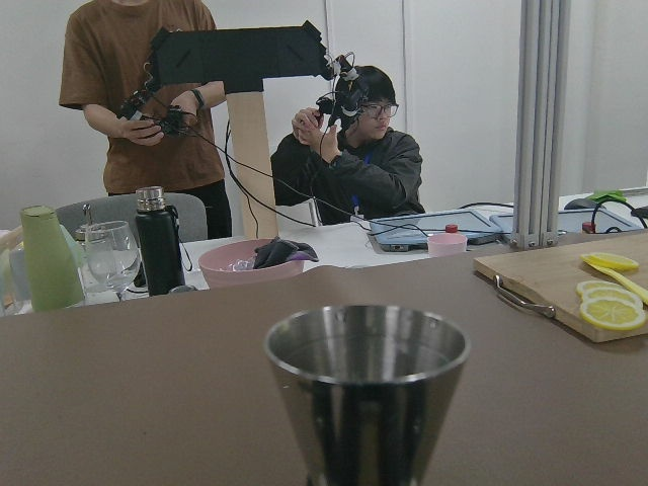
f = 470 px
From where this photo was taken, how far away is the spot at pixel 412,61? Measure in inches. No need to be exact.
105 in.
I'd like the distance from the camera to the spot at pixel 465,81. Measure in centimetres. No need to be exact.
276 cm.
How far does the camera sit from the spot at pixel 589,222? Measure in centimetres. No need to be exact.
107 cm.
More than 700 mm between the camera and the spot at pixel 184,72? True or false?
True.
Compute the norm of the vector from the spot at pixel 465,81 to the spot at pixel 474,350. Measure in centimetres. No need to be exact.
261 cm.
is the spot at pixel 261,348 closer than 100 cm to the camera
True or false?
True.
